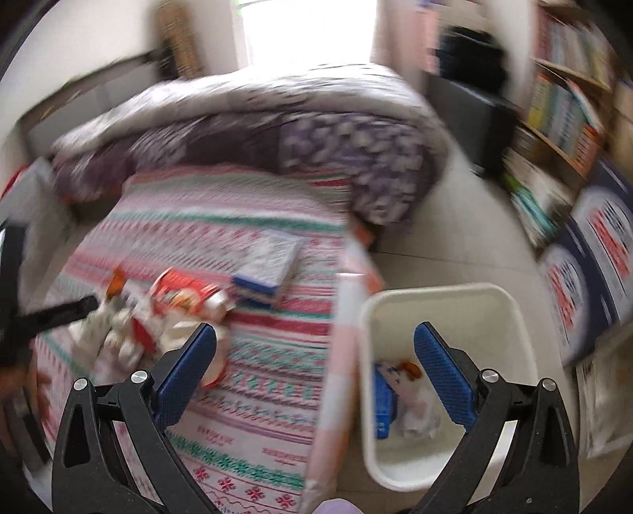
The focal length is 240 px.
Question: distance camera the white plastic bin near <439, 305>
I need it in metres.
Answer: 0.278 m.

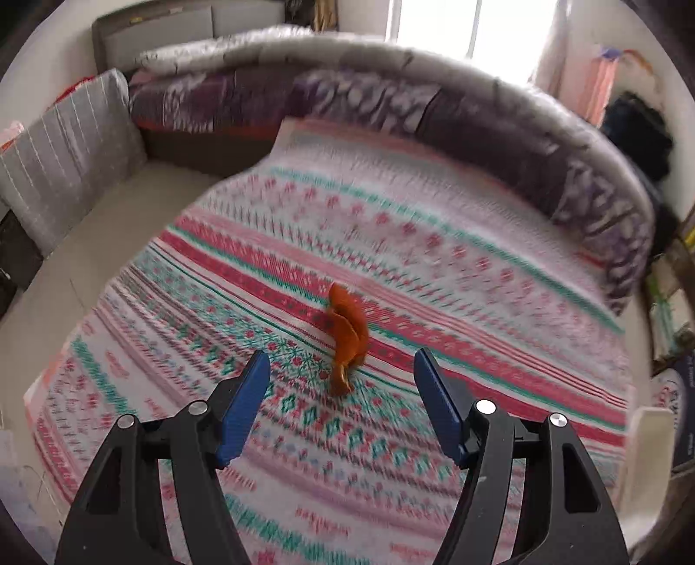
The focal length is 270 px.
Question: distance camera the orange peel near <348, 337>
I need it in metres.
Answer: 0.193 m.

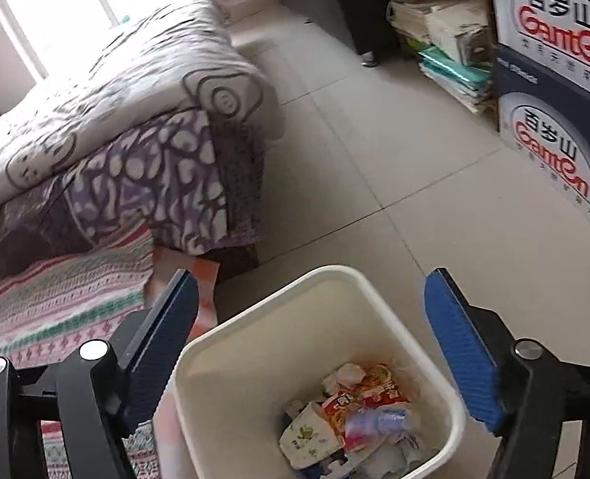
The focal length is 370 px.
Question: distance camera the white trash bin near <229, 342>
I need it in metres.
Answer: 0.381 m.

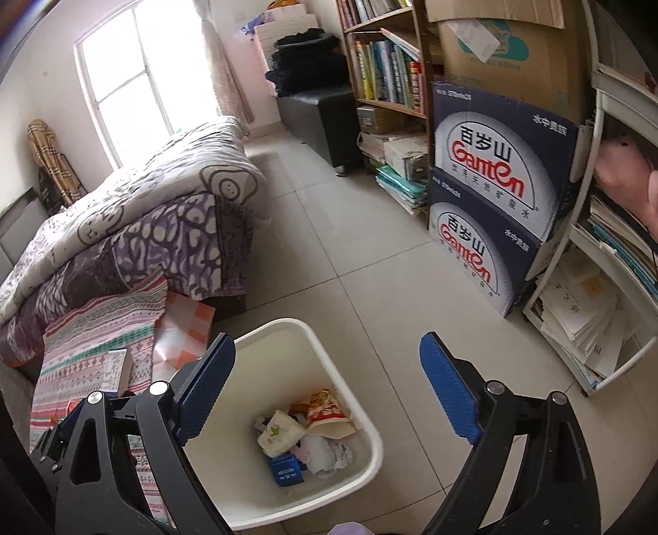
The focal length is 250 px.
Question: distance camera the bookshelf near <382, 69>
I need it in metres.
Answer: 0.669 m.

